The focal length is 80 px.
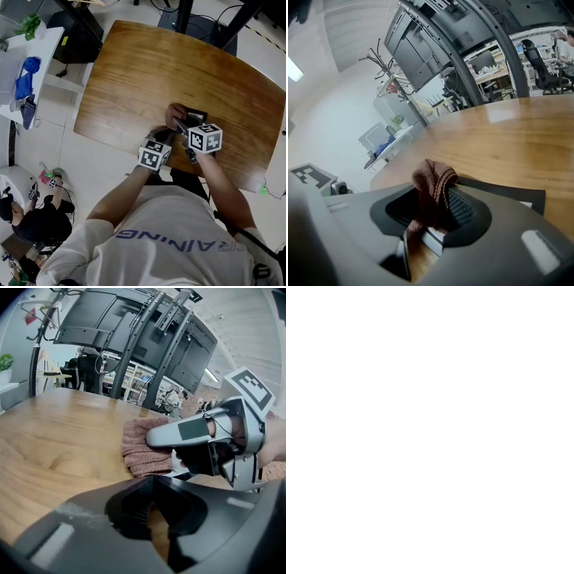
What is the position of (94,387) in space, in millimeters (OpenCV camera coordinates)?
(-664, -582, 998)

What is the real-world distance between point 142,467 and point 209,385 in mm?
4521

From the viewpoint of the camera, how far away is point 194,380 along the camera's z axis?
22.87 inches

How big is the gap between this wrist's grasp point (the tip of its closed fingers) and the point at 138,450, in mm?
38

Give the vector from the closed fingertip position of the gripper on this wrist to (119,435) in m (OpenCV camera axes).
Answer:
(-0.071, -0.046, 0.086)

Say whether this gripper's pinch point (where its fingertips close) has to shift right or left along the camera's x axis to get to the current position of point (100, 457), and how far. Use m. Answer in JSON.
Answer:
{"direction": "left", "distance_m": 0.086}

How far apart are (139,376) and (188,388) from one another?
8.476 feet

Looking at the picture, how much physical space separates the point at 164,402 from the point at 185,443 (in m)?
2.59

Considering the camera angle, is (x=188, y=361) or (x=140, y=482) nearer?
(x=140, y=482)

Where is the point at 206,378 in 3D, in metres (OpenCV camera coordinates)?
(2.659, -2.297, 2.747)

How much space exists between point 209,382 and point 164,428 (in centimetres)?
454.7

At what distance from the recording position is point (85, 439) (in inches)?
5.67

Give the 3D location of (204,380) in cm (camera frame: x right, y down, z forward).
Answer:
(267.5, -227.0, 289.8)

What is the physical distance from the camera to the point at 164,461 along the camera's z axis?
10.6 cm

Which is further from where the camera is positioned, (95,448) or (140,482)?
(95,448)

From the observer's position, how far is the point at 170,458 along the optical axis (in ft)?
0.35

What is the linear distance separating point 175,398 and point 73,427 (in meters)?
2.52

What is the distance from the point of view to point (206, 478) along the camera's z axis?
156mm

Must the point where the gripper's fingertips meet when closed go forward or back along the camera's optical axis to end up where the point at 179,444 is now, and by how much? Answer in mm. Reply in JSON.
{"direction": "back", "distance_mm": 22}

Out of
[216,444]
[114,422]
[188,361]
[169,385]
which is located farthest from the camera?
[169,385]

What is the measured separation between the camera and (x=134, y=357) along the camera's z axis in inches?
16.38

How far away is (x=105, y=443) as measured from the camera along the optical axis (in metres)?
0.16

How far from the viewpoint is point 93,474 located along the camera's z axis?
0.10 m

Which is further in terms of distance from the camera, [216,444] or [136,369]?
[136,369]

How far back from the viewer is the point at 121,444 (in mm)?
169

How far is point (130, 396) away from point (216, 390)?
11.874 ft

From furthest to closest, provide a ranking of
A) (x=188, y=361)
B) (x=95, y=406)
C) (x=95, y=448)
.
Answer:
(x=188, y=361) → (x=95, y=406) → (x=95, y=448)
